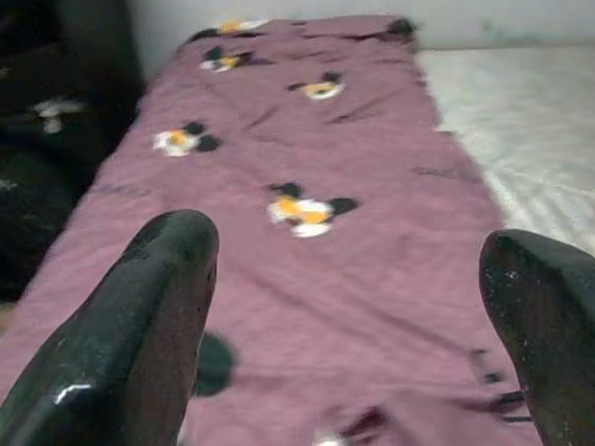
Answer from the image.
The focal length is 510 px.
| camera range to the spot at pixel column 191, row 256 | 9 centimetres |
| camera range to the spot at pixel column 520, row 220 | 70 centimetres |
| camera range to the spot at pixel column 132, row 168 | 86 centimetres |
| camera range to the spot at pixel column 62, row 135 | 116 centimetres |
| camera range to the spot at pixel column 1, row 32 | 101 centimetres |
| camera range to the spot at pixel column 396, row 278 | 59 centimetres |
